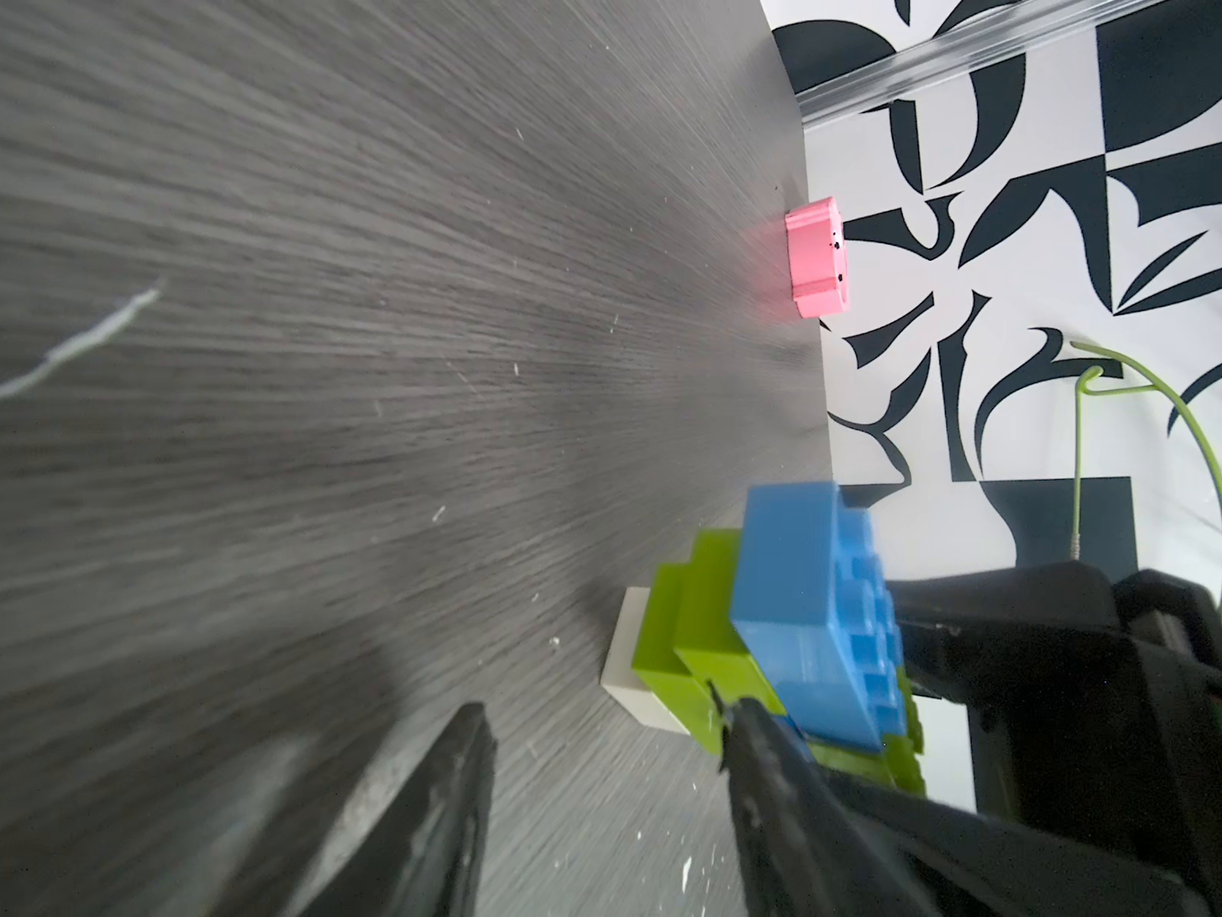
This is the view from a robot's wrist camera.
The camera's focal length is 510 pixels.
Along its longest axis, the blue brick at (813,603) measures 6 cm.
The camera sees the lime green brick at (712,651) at a depth of 11 cm.
